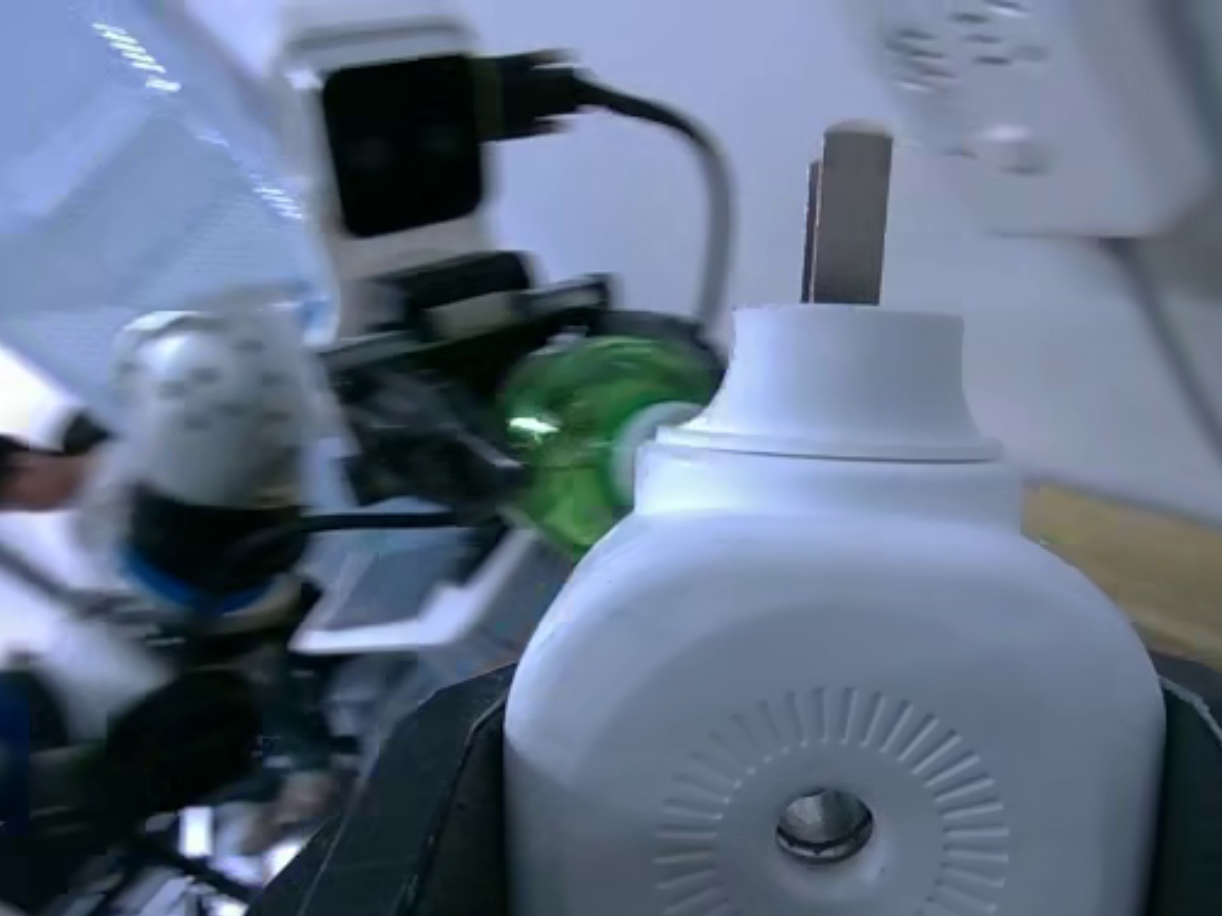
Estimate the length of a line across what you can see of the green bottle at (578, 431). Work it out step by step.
Actual size ~ 4.0 cm
Edge pixels: (520, 511), (647, 338)
Apparent size = sqrt((647 - 520)**2 + (511 - 338)**2) = 215 px
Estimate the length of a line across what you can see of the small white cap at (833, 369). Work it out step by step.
Actual size ~ 1.2 cm
Edge pixels: (830, 455), (836, 304)
Apparent size = sqrt((836 - 830)**2 + (455 - 304)**2) = 151 px
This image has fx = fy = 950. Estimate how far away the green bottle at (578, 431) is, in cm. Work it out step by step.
Depth = focal length * actual size / apparent size = 950 * 4.0 / 215 = 17.7 cm
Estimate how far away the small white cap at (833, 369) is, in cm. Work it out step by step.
Depth = focal length * actual size / apparent size = 950 * 1.2 / 151 = 7.5 cm
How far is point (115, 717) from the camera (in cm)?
33.0
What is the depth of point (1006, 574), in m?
0.077
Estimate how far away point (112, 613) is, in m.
0.326
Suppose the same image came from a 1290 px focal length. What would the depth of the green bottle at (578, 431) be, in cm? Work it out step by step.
Depth = focal length * actual size / apparent size = 1290 * 4.0 / 215 = 24.0 cm
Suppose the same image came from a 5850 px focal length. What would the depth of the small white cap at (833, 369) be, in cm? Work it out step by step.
Depth = focal length * actual size / apparent size = 5850 * 1.2 / 151 = 46.5 cm
